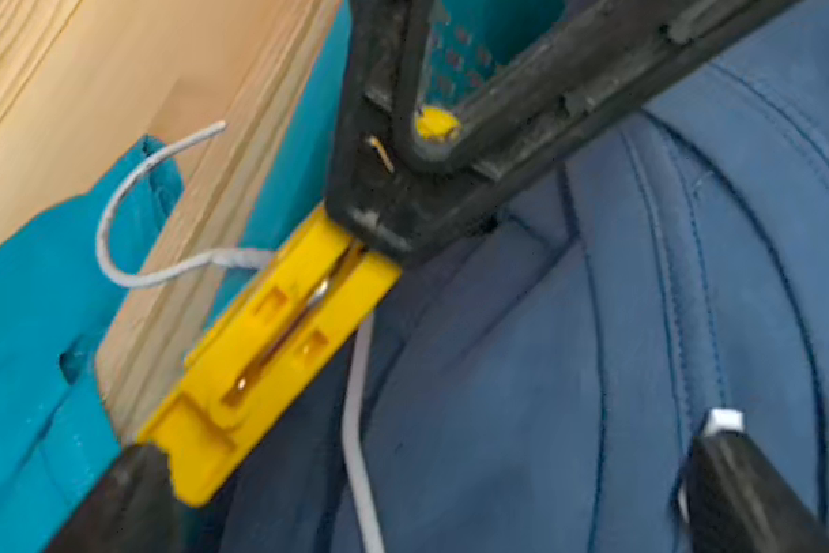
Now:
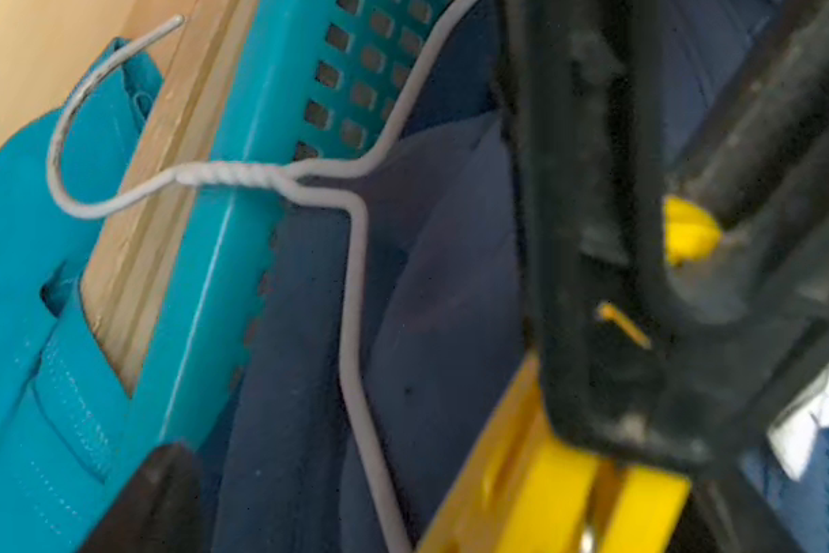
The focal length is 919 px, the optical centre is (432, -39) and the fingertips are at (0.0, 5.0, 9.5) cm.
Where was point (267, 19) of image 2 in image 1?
[297, 136]
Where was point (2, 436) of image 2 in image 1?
[5, 493]
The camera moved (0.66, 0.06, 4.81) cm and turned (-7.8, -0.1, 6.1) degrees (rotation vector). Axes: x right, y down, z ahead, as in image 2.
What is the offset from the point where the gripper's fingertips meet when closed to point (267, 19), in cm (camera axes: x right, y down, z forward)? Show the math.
Match in image 1: (297, 136)
Lens distortion: small
Corrected for the turn = (297, 136) rotated by (7.8, 0.1, -6.1) degrees = (313, 22)
Parallax in x = 313 - 267 = 46 px
Pixels from centre = 313 - 432 = -119 px
Depth = (focal length * move right - pixels from centre * move ahead) / parallax = (919 * 0.66 - (-119) * 4.81) / 46 = (606.54 - (-572.39)) / 46 = 1178.93 / 46 = 25.6 cm
Right of the camera = (x - centre x) * depth / focal length = (267 - 432) * 25.6 / 919 = -4.6 cm
Down from the camera = (y - centre y) * depth / focal length = (19 - (-39)) * 25.6 / 919 = 1.6 cm
Offset = (right, down, depth) - fingertips = (-4.6, 1.6, 25.6) - (0.0, 5.0, 9.5) = (-4.6, -3.4, 16.1) cm
Between the fingers? no
